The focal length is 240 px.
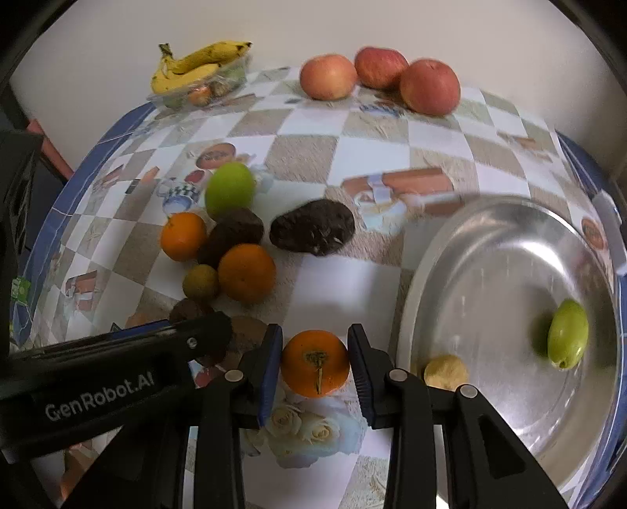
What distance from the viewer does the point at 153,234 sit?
0.199 m

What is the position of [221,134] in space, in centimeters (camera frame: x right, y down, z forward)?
(-11.0, -16.4, 24.5)

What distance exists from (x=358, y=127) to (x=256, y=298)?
19.4 cm

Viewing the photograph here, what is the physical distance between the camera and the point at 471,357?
4.79 inches

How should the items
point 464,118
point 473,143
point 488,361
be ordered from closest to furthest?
point 488,361, point 473,143, point 464,118

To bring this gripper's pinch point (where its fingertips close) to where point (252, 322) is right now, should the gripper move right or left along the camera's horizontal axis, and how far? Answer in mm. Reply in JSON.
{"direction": "left", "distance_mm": 40}

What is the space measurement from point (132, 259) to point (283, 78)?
1.189 ft

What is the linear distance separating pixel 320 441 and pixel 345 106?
0.321m

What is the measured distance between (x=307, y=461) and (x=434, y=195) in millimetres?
209

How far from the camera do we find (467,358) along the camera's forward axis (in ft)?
0.400

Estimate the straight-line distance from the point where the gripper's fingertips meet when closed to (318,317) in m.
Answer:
0.020

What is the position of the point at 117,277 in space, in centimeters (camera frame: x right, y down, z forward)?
(-19.7, 0.8, 18.4)

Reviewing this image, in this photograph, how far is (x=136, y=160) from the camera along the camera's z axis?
27.0cm

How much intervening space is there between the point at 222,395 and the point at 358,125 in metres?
0.251

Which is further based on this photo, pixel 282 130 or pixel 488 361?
pixel 282 130

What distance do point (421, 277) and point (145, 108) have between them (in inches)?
28.28

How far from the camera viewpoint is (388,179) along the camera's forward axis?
18.0 centimetres

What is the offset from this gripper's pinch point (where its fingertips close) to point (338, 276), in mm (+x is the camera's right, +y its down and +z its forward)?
(16, -32, 28)

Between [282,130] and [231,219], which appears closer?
[231,219]

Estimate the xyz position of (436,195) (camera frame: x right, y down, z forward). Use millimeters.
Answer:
(99, -59, 169)

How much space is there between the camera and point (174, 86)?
26.8cm

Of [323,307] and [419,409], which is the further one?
[323,307]

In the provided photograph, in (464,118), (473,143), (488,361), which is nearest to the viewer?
(488,361)

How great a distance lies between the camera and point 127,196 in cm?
23.6

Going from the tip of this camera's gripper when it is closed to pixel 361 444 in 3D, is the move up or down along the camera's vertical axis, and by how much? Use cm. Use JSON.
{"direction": "down", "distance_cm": 6.6}

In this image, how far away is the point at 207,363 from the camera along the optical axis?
0.443 ft

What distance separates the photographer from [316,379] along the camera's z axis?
107mm
